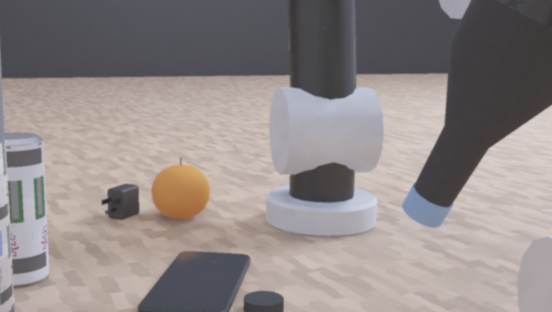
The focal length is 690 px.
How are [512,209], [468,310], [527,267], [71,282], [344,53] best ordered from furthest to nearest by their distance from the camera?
[512,209], [344,53], [71,282], [468,310], [527,267]

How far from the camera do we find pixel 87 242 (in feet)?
2.459

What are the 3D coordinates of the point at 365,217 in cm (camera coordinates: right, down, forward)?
(10.4, 7.1, 79.8)

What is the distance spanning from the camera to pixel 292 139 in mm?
767

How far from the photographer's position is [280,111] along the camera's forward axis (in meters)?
0.806

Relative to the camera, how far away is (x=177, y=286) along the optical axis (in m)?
0.604

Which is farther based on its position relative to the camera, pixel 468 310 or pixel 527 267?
pixel 468 310

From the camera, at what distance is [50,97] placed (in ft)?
7.421

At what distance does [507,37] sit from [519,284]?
142 mm

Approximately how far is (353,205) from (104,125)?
990mm

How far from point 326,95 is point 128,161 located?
52.8cm

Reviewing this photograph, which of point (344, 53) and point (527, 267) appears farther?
point (344, 53)

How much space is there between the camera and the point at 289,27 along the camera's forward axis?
2.702 feet

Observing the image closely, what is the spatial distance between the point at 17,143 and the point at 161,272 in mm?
180

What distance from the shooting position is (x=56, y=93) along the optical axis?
2.398m

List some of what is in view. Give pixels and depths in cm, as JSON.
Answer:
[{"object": "cap", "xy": [263, 304], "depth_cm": 56.1}, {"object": "bottle", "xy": [507, 74], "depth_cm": 38.6}, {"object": "charger", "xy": [122, 202], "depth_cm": 83.2}, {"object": "phone", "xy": [196, 287], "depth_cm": 60.3}]

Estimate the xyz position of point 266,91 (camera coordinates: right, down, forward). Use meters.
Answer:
(-0.035, -0.247, 2.654)

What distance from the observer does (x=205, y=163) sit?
1.206m
